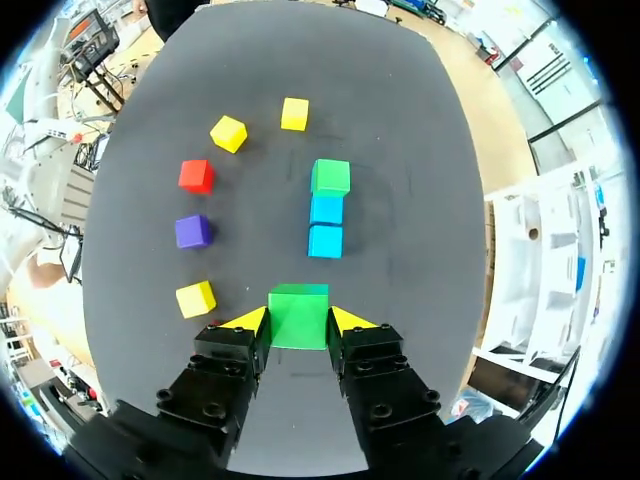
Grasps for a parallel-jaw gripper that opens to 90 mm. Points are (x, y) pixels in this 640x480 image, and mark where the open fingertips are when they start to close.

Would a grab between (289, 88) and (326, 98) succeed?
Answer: No

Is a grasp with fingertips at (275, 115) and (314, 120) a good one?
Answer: Yes

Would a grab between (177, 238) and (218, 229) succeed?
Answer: Yes

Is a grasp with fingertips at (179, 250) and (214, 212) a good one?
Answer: Yes

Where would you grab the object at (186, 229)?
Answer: [[194, 205], [204, 263]]

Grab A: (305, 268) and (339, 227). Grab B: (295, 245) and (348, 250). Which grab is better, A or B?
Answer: B

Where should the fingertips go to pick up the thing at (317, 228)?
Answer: [[299, 242], [345, 244]]

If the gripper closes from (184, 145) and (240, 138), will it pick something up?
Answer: No

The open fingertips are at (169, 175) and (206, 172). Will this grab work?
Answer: No

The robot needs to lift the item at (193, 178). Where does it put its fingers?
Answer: [[194, 212], [202, 151]]

